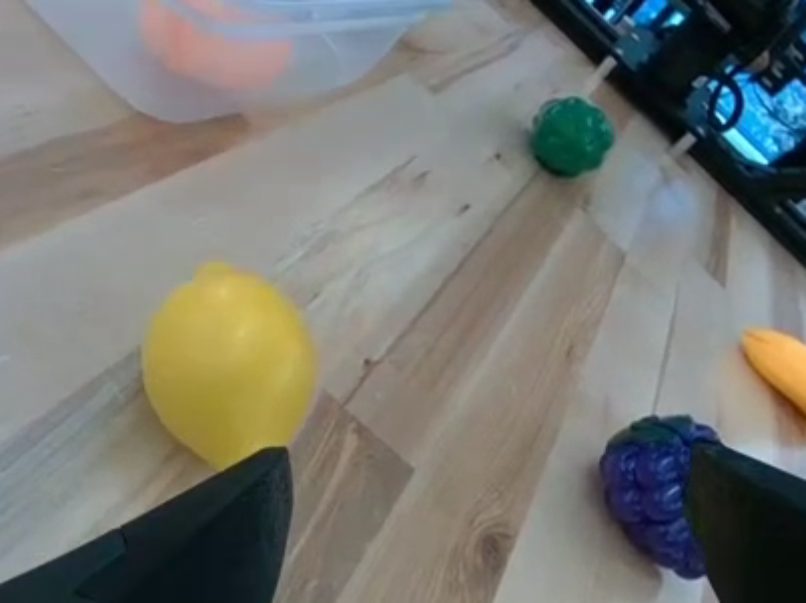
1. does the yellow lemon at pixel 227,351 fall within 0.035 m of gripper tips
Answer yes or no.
no
